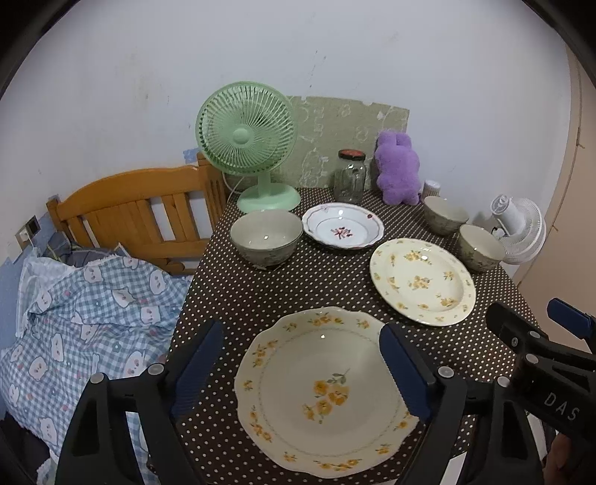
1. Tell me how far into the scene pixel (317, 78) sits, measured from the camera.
about 47.5cm
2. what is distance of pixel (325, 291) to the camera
about 37.2cm
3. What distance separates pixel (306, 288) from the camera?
about 37.8cm
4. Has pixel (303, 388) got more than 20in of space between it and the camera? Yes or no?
no
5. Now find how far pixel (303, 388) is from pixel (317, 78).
about 68.6cm
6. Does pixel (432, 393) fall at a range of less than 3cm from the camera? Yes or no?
no
